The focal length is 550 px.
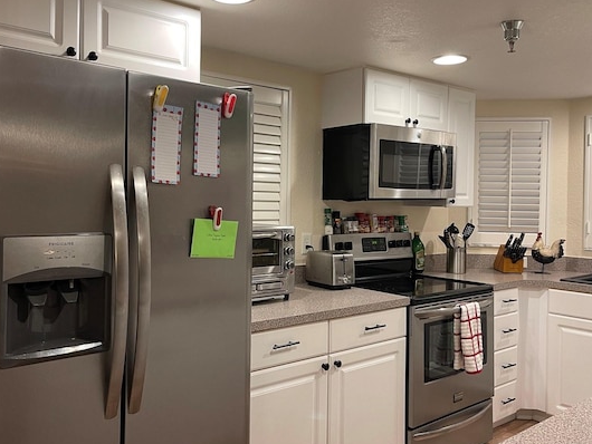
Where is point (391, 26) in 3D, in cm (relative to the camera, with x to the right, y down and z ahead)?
(42, -87, 241)

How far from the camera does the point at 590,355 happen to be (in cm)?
339

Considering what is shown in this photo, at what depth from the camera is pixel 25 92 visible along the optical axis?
1440mm

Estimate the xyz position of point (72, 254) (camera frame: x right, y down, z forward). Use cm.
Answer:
(-62, 9, 151)

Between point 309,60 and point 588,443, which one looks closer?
point 588,443

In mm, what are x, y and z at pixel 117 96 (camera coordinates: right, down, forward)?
(-531, -374, 1608)

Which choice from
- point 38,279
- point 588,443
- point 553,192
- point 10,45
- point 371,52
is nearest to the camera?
point 588,443

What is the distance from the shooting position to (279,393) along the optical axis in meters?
2.30

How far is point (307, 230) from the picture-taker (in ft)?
10.7

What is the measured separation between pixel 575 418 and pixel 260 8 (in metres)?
1.79

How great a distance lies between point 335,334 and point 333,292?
0.42m

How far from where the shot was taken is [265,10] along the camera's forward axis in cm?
222

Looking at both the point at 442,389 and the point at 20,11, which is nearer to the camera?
the point at 20,11

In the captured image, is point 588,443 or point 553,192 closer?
point 588,443

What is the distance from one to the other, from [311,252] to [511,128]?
2059mm

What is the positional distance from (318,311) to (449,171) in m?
1.57

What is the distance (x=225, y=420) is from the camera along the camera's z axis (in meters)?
1.88

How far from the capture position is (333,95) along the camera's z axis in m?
3.25

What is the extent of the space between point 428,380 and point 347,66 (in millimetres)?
1764

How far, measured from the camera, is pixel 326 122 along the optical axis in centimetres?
328

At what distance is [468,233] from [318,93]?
57.7 inches

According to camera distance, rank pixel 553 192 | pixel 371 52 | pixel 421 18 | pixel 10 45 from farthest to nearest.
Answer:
pixel 553 192 > pixel 371 52 > pixel 421 18 > pixel 10 45

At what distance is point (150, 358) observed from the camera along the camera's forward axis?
5.50 ft
